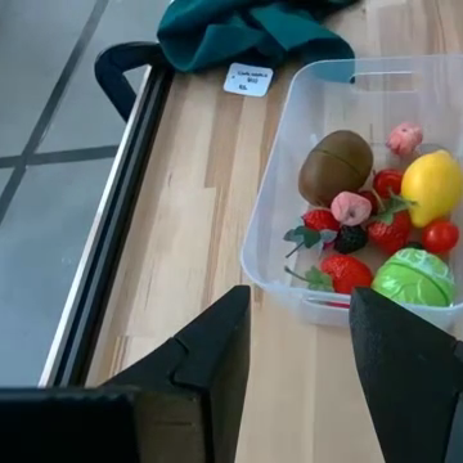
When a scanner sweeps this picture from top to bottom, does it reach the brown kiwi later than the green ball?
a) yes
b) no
b)
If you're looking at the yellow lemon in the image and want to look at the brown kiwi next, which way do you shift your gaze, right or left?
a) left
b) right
a)
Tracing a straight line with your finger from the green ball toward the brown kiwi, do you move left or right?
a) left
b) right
a)
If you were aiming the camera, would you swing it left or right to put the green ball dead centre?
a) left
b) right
b)
